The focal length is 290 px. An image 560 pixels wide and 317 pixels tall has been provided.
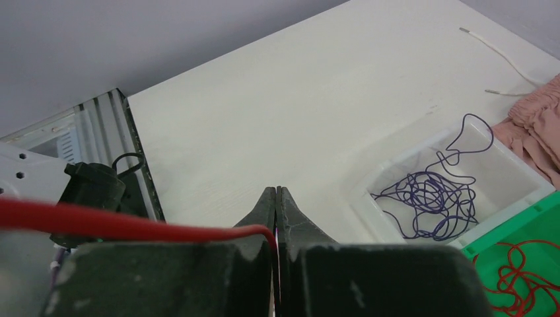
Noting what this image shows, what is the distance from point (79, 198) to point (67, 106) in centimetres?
36.4

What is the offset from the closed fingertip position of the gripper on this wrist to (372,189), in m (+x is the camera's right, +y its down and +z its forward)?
(0.123, 0.023, 0.221)

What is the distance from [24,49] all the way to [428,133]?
0.66 meters

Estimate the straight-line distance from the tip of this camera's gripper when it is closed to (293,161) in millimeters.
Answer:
297

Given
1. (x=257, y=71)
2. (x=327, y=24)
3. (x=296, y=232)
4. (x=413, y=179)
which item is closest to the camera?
(x=296, y=232)

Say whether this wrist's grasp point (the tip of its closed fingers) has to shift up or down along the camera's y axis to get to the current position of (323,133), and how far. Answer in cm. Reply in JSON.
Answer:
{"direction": "up", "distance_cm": 5.9}

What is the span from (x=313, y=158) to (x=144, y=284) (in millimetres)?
419

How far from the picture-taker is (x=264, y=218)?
3.89 inches

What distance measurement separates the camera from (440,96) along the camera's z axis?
47.7cm

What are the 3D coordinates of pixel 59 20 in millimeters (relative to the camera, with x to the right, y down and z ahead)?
(-348, -222, 449)

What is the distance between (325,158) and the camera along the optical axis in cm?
44.2

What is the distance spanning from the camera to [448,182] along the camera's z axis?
39.4cm

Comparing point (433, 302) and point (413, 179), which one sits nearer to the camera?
point (433, 302)

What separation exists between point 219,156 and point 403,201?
282 mm

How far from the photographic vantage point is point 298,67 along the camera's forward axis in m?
0.55

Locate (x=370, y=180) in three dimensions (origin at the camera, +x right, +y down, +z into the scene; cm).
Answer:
(11.3, 2.6, 35.3)

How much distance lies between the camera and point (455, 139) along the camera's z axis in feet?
1.16

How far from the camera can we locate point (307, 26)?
0.60 m

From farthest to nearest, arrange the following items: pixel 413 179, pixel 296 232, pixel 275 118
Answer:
pixel 275 118 → pixel 413 179 → pixel 296 232

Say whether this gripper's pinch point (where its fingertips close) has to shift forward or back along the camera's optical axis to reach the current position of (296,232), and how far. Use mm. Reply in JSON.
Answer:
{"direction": "back", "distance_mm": 65}

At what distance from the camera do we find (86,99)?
56.5cm

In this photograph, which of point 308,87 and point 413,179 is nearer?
point 413,179

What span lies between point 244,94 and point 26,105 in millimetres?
401

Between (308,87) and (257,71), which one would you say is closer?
(308,87)

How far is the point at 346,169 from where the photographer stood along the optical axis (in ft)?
1.41

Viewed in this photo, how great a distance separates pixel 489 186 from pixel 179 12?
22.54 inches

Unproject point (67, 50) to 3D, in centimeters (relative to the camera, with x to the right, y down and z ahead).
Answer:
(-36.2, -18.8, 48.6)
